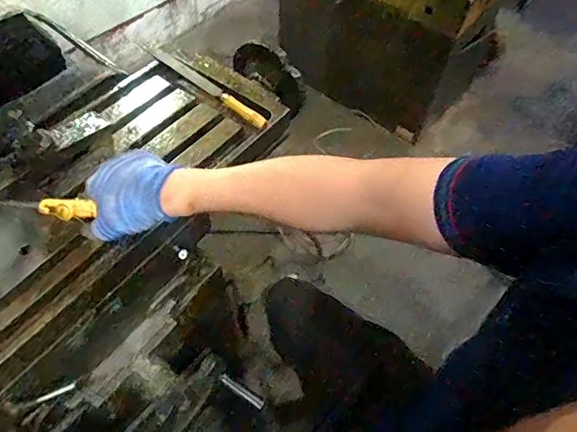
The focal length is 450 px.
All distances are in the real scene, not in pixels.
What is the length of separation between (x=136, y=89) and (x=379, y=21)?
3.768 feet

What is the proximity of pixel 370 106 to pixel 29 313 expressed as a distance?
1663mm

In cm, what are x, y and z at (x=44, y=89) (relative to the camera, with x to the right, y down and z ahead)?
(-34.2, -17.8, 63.6)

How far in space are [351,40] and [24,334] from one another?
5.105 ft

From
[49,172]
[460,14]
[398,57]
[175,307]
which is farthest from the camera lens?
[398,57]

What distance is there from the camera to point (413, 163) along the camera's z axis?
395mm

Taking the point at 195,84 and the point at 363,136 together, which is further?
the point at 363,136

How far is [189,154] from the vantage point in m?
0.619

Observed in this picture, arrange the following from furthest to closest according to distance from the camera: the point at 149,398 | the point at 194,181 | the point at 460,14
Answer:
the point at 460,14 > the point at 149,398 > the point at 194,181

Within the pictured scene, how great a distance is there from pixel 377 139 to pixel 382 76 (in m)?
0.259

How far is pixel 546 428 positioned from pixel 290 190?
0.281 metres

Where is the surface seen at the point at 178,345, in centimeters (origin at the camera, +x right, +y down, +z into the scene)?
(-16.4, 19.4, 68.0)

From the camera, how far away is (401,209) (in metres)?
0.398

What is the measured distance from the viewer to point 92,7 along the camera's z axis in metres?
1.749

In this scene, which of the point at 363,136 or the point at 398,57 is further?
the point at 363,136

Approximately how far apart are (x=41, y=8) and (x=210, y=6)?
891mm

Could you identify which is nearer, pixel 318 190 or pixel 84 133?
pixel 318 190

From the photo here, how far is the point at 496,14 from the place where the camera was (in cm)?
162.1

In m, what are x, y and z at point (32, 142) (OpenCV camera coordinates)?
(-0.309, -0.089, 0.549)

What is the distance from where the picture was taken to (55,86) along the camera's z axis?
0.644 metres

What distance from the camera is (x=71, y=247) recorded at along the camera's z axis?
0.525 metres

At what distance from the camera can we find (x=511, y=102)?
1971 mm

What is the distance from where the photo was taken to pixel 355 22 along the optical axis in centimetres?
163.1
